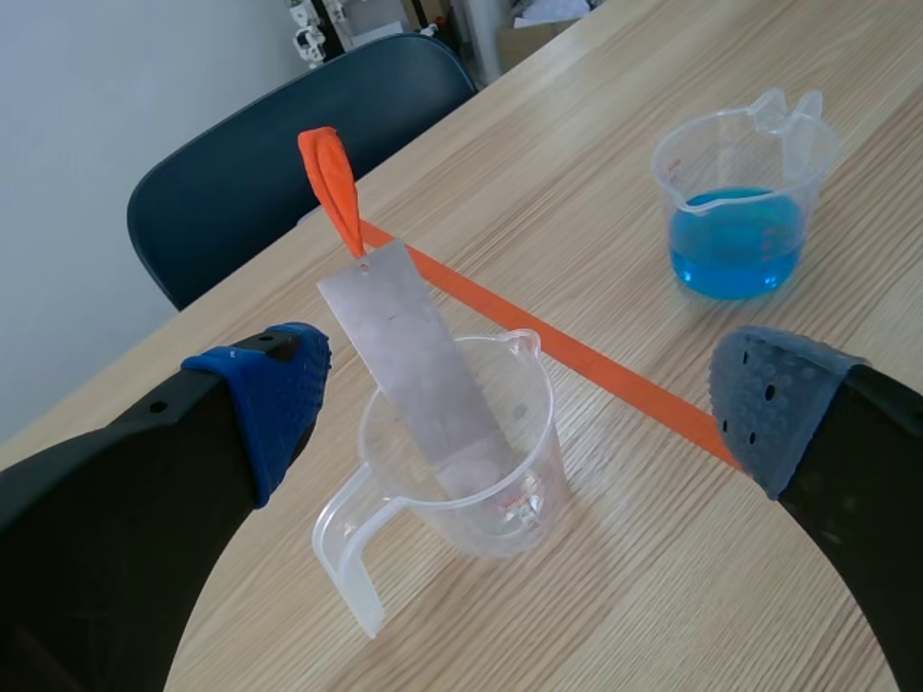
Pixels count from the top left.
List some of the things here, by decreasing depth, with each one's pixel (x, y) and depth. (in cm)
cardboard box: [515, 46], 218.8 cm
dark blue chair: [221, 199], 63.3 cm
clear plastic measuring cup: [740, 186], 37.3 cm
blue liquid: [736, 251], 31.9 cm
orange tape strip: [691, 423], 31.1 cm
orange ribbon loop: [329, 172], 24.6 cm
clear plastic measuring cup: [495, 508], 23.4 cm

